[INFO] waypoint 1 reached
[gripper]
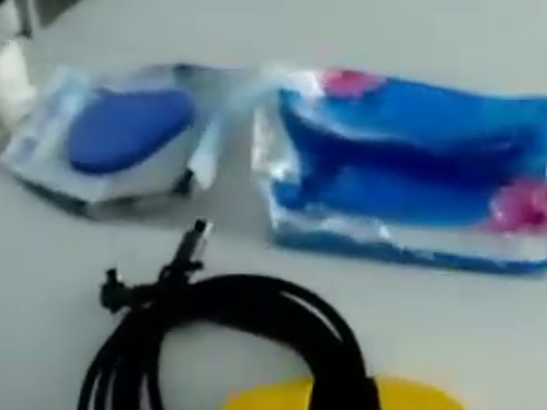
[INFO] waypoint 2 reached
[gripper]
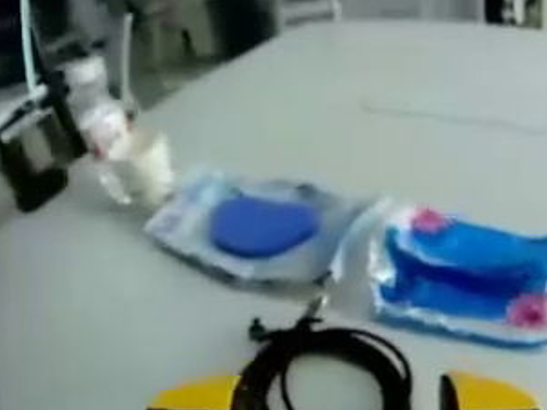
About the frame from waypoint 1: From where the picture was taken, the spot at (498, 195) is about 14.4 cm away.
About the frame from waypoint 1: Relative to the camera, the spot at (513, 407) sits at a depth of 9.7 cm.
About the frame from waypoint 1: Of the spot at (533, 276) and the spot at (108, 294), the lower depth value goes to the spot at (533, 276).
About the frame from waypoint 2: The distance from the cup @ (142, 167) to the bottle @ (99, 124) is 8.8 cm.
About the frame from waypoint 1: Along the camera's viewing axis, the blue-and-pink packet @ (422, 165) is 15.7 cm out.
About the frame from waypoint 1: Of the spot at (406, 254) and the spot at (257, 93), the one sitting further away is the spot at (257, 93).
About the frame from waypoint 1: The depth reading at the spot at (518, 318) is 11.5 cm.
